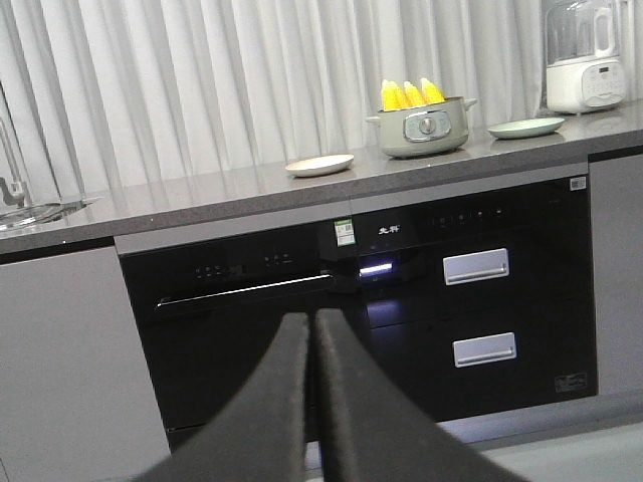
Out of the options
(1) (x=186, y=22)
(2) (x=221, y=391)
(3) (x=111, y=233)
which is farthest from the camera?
(1) (x=186, y=22)

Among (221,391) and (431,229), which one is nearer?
(431,229)

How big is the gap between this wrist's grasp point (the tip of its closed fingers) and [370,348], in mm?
1259

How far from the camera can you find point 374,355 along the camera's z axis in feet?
4.383

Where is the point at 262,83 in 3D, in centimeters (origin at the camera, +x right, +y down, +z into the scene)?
(-16.7, -48.7, 176.0)

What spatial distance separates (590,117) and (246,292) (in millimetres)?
1170

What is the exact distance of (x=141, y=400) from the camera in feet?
4.368

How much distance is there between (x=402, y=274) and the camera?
128.2 cm

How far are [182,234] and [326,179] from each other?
15.16 inches

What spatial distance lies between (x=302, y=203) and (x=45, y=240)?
2.084 ft

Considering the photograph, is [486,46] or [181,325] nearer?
[181,325]

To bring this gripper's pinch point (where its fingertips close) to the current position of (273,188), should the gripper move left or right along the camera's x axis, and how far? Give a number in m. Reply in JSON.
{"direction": "left", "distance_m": 0.093}

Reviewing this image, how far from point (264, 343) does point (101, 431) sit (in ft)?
1.656

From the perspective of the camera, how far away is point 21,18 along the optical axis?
1686 millimetres

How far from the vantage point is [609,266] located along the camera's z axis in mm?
1288

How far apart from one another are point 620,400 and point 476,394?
41.0 cm

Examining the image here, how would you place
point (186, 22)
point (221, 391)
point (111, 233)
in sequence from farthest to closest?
point (186, 22), point (221, 391), point (111, 233)

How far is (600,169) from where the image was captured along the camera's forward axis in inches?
48.17

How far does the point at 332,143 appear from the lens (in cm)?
181.5

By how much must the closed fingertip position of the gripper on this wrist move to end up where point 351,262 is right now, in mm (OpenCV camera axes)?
(105, 76, 1148)

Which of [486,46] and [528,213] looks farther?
[486,46]

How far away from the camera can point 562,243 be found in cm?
127.5

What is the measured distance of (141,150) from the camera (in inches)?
72.35

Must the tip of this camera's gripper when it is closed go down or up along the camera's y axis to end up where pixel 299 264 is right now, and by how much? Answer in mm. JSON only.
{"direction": "down", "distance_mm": 81}

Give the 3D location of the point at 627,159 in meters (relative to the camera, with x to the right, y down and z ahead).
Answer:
(0.771, -0.152, 1.217)

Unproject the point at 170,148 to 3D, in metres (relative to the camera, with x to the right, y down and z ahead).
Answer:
(-0.511, -0.268, 1.821)

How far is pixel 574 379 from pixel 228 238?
1015 millimetres
